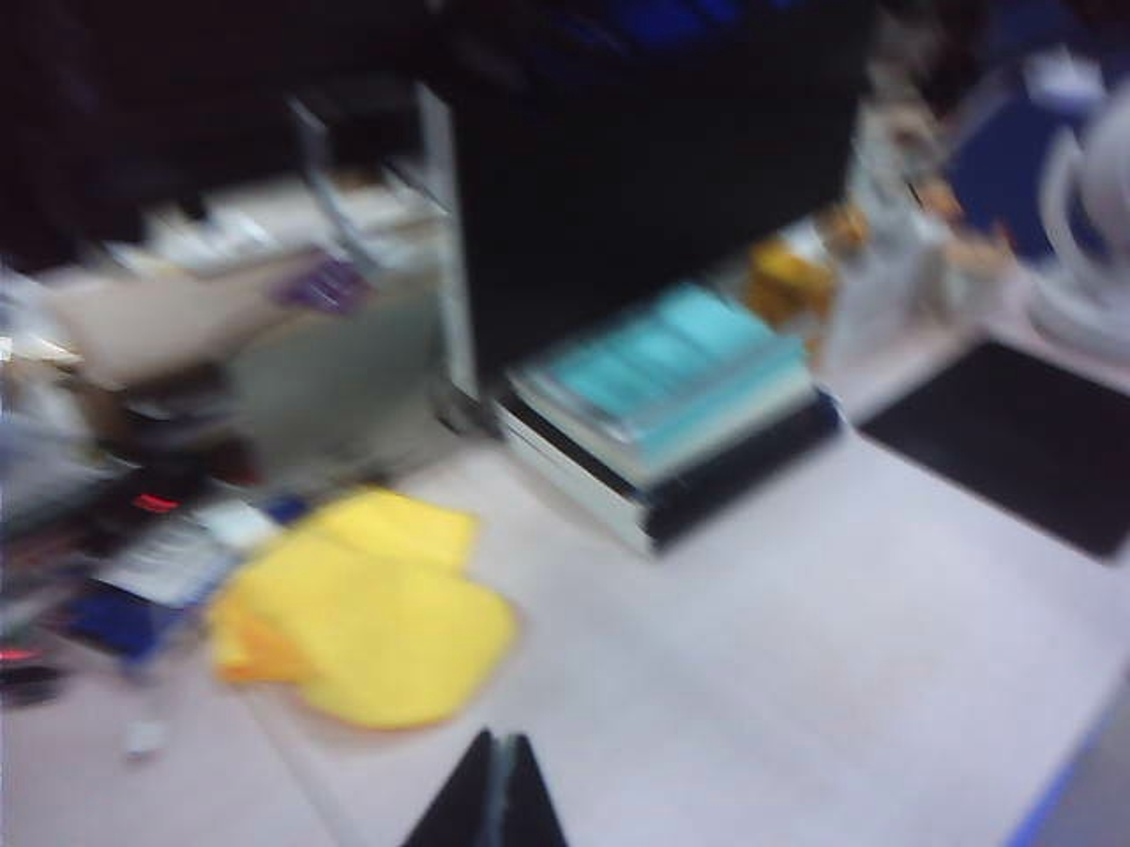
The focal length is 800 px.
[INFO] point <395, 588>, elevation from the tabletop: 0.040 m.
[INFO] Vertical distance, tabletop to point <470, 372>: 0.200 m.
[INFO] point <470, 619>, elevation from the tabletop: 0.023 m.
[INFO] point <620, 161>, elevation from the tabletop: 0.326 m.
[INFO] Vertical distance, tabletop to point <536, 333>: 0.210 m.
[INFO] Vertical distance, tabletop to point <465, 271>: 0.282 m.
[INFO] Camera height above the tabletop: 0.516 m.
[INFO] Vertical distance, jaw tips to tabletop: 0.429 m.
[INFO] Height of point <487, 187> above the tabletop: 0.334 m.
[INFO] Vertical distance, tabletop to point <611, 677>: 0.000 m.
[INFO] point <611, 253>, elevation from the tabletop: 0.253 m.
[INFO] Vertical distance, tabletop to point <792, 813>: 0.000 m.
